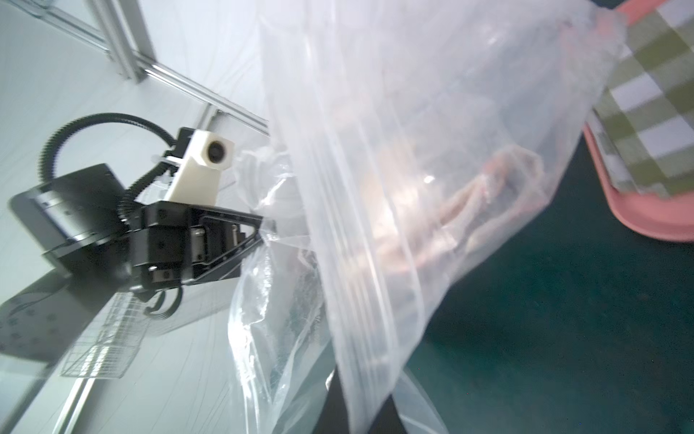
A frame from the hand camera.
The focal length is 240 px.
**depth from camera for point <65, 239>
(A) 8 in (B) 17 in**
A

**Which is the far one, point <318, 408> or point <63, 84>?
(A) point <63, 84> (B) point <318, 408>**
A

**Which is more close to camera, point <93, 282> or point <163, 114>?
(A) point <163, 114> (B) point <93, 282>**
B

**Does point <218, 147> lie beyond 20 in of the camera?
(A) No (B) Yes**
A

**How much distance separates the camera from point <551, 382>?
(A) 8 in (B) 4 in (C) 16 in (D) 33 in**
A

